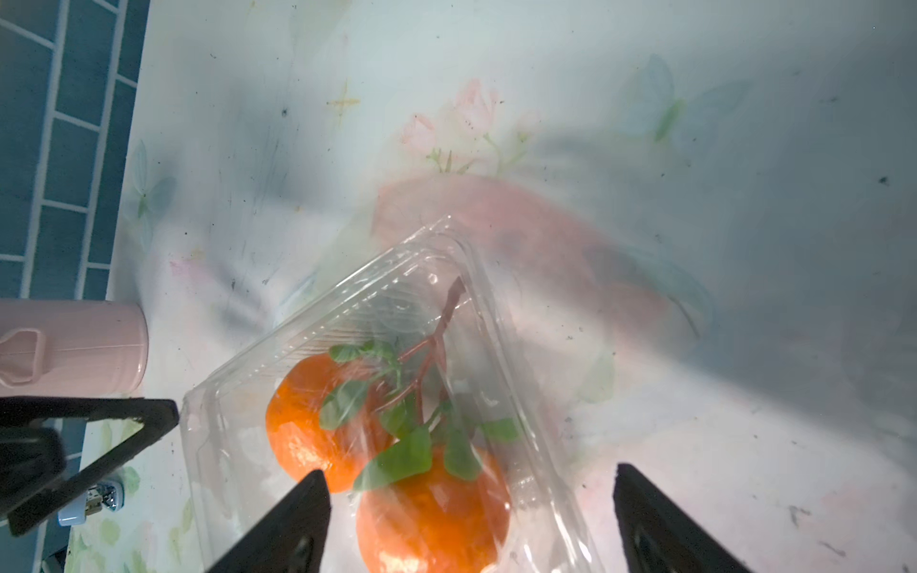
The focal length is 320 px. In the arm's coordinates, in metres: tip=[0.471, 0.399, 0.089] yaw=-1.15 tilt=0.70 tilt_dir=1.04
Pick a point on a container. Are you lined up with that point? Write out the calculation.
Container: pixel (460, 482)
Going straight down, the gripper lands at: (529, 420)
Gap right in the image ≈ -0.015 m
Gap up in the image ≈ -0.015 m
Image right, in the arm's axes = (cos(yaw), sin(yaw)) = (cos(-1.15), sin(-1.15)) = (0.408, -0.913)
Image up, in the arm's axes = (-sin(yaw), cos(yaw)) = (0.913, 0.408)
Move = gap right × image right + gap up × image up = -0.015 × (0.408, -0.913) + (-0.015) × (0.913, 0.408) = (-0.020, 0.008) m
Goal = tip + move = (0.471, 0.399) + (-0.020, 0.008) = (0.451, 0.407) m
Distance to move = √((-0.020)² + 0.008²) = 0.022 m
Lined up (within 0.02 m)? 0.022 ≥ 0.02, so no
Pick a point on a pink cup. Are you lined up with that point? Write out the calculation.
Pink cup: pixel (100, 356)
Going straight down, the gripper lands at: (529, 420)
Gap right in the image ≈ -0.398 m
Gap up in the image ≈ 0.014 m
Image right, in the arm's axes = (cos(yaw), sin(yaw)) = (cos(-1.15), sin(-1.15)) = (0.408, -0.913)
Image up, in the arm's axes = (-sin(yaw), cos(yaw)) = (0.913, 0.408)
Move = gap right × image right + gap up × image up = -0.398 × (0.408, -0.913) + 0.014 × (0.913, 0.408) = (-0.150, 0.369) m
Goal = tip + move = (0.471, 0.399) + (-0.150, 0.369) = (0.321, 0.768) m
Distance to move = √((-0.150)² + 0.369²) = 0.398 m
Lined up (within 0.02 m)? 0.398 ≥ 0.02, so no
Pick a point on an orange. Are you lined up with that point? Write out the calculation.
Orange: pixel (307, 448)
Going straight down, the gripper lands at: (529, 420)
Gap right in the image ≈ -0.084 m
Gap up in the image ≈ -0.009 m
Image right, in the arm's axes = (cos(yaw), sin(yaw)) = (cos(-1.15), sin(-1.15)) = (0.408, -0.913)
Image up, in the arm's axes = (-sin(yaw), cos(yaw)) = (0.913, 0.408)
Move = gap right × image right + gap up × image up = -0.084 × (0.408, -0.913) + (-0.009) × (0.913, 0.408) = (-0.042, 0.073) m
Goal = tip + move = (0.471, 0.399) + (-0.042, 0.073) = (0.429, 0.472) m
Distance to move = √((-0.042)² + 0.073²) = 0.084 m
Lined up (within 0.02 m)? 0.084 ≥ 0.02, so no
